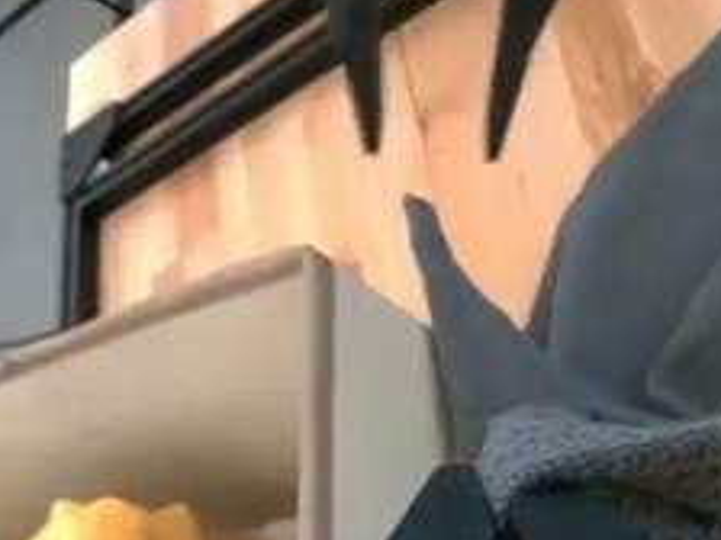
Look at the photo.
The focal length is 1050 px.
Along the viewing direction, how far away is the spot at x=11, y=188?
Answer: Roughly 2608 millimeters from the viewpoint.
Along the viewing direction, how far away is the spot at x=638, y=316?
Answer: Roughly 457 millimeters from the viewpoint.
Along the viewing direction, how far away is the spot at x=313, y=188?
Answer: Roughly 638 millimeters from the viewpoint.
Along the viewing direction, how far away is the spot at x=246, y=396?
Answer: Roughly 385 millimeters from the viewpoint.
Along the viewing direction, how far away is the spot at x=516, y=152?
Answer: Roughly 552 millimeters from the viewpoint.
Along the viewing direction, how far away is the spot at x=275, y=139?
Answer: Roughly 682 millimeters from the viewpoint.
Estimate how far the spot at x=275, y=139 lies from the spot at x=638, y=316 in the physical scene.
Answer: My estimate is 305 millimeters.
